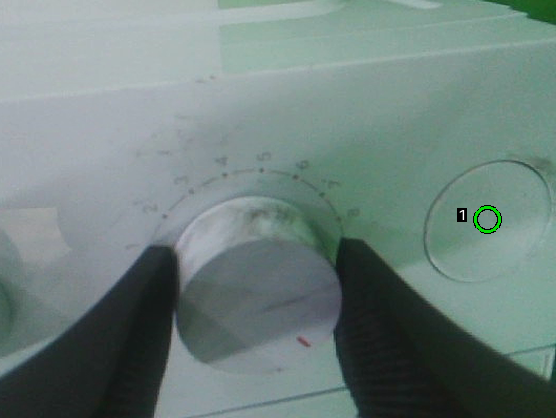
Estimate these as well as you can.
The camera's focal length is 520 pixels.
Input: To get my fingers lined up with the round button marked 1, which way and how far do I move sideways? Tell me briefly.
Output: I'd say 62mm right.
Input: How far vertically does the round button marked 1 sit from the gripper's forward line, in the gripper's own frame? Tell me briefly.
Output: I'd say 7mm up.
